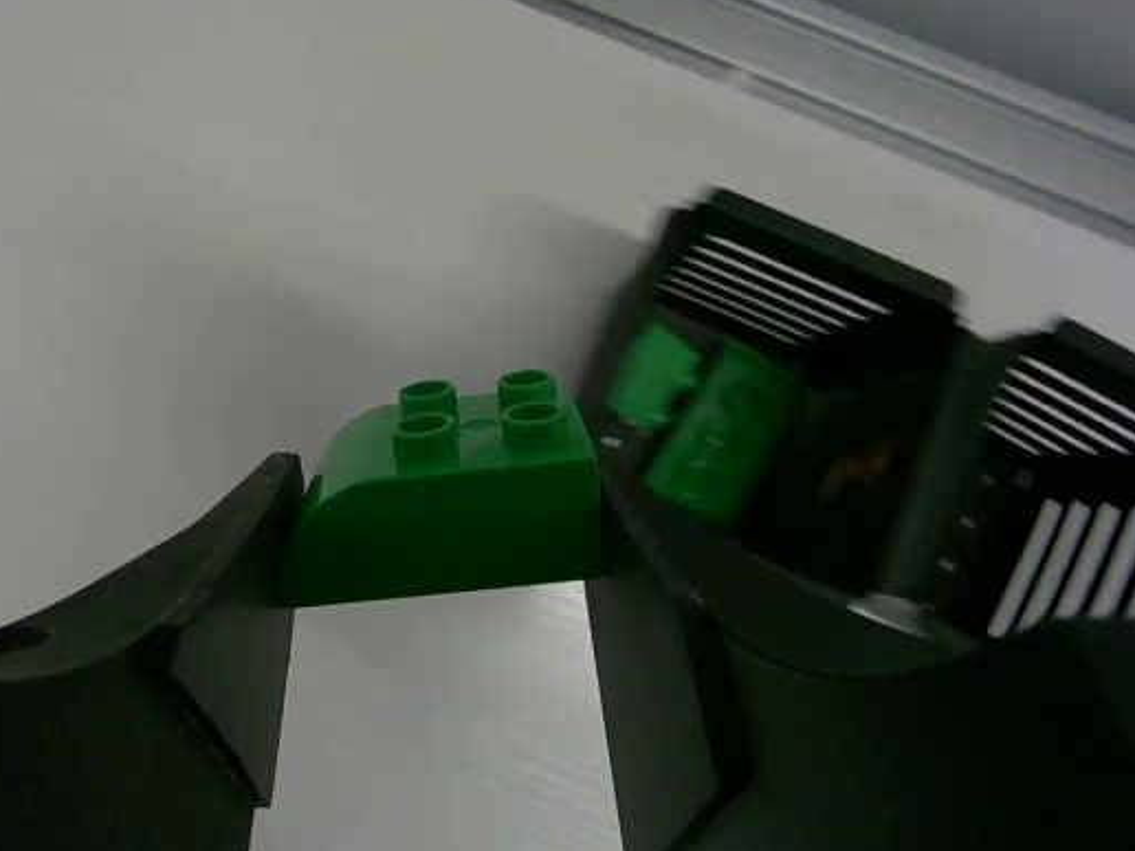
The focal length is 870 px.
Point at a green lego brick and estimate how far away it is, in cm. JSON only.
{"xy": [709, 467], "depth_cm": 29.1}
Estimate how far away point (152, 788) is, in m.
0.066
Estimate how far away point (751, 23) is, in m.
0.341
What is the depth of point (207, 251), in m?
0.325
